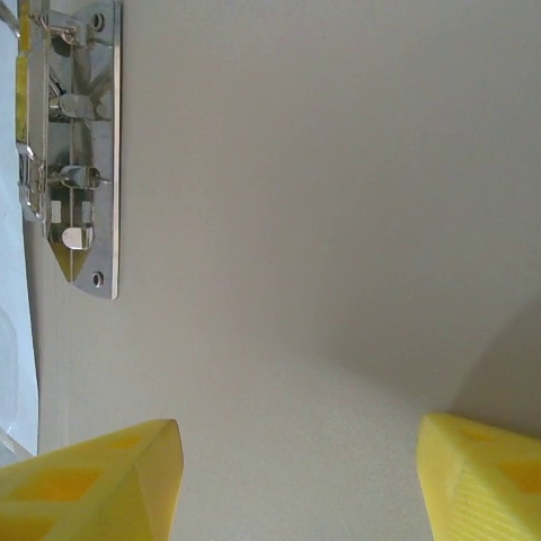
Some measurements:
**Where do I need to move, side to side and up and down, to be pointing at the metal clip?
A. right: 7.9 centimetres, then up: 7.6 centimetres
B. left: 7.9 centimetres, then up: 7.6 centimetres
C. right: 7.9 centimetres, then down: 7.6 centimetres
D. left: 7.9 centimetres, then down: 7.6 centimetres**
B. left: 7.9 centimetres, then up: 7.6 centimetres

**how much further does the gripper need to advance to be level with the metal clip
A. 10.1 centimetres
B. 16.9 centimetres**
A. 10.1 centimetres

